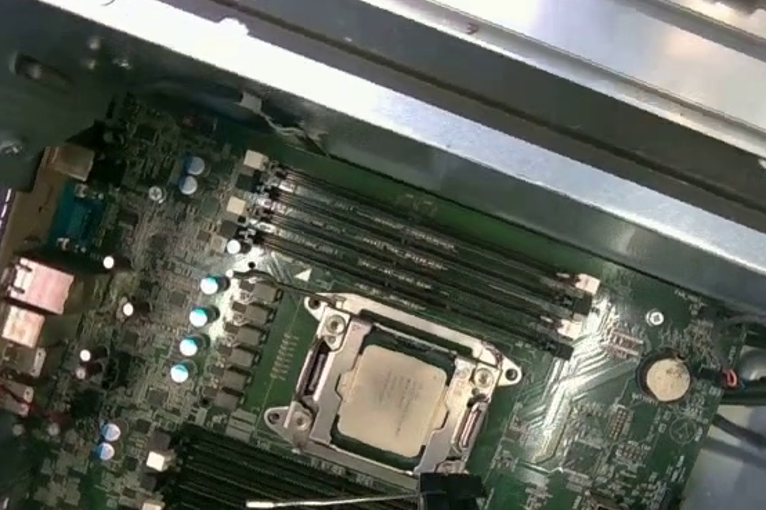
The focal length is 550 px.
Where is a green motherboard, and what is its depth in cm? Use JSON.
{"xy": [582, 441], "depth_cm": 25.5}
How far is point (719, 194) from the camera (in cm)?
9.6
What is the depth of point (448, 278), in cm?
24.7
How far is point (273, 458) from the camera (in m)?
0.252
